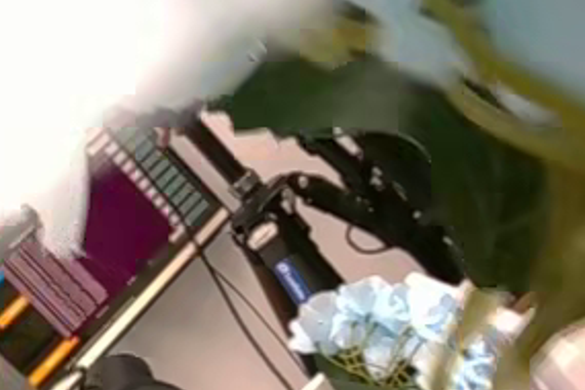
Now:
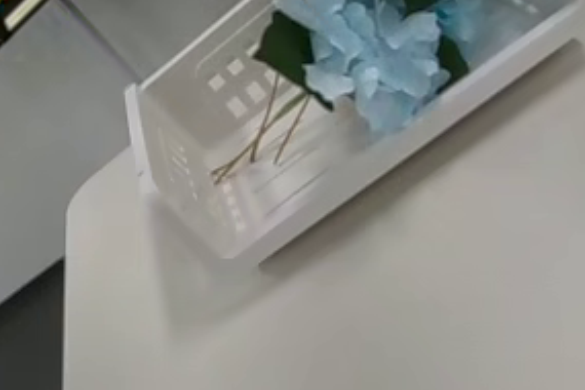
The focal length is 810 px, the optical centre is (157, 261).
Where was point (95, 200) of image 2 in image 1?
out of view
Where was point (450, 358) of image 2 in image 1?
out of view
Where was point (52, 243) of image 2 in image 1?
out of view
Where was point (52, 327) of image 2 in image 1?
out of view
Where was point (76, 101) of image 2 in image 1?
out of view
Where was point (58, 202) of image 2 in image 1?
out of view
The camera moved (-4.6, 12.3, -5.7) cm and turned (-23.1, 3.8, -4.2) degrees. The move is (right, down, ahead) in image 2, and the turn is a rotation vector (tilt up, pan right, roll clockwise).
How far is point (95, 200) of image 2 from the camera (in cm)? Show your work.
Same point in image 1: out of view, so can't triangulate
Depth by eye: about 103.4 cm
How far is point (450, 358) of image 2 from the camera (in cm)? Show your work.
Same point in image 1: out of view, so can't triangulate
Depth by eye: about 49.2 cm
